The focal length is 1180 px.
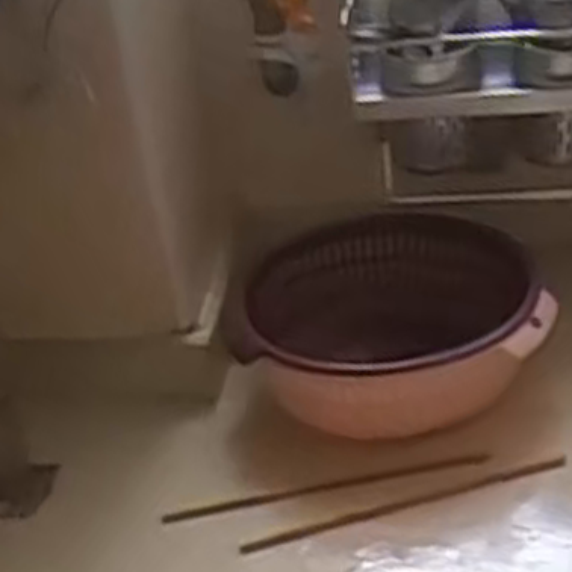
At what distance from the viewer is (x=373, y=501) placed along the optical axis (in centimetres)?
81.5

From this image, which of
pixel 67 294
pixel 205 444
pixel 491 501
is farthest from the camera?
pixel 67 294

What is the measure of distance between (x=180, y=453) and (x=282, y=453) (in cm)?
7.9

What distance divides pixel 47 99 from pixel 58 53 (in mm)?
50

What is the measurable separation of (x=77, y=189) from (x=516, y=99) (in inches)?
13.74

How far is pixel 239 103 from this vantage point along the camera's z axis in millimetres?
1063

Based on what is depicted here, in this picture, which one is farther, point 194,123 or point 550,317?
point 194,123

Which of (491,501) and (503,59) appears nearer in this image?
(491,501)

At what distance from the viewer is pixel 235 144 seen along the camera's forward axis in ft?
3.585

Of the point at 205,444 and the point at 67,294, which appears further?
the point at 67,294

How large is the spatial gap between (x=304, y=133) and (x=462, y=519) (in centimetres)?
42.7

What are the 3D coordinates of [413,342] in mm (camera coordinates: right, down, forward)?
(106, 47, 971)

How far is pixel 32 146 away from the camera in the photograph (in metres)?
0.892

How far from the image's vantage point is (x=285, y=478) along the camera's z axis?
855mm

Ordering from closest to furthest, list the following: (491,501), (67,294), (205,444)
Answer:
1. (491,501)
2. (205,444)
3. (67,294)

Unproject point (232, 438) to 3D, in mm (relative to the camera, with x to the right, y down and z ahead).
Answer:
(-41, 116, 904)

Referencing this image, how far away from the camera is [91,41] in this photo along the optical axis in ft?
2.656

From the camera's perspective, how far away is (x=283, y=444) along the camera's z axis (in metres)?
0.888

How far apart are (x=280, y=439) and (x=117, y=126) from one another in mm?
262

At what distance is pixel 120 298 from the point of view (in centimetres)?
101.8

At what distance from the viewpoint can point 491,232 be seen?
3.249 feet

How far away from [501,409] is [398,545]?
151 millimetres

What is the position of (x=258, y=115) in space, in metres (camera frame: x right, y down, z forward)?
(-0.024, -0.153, 1.073)
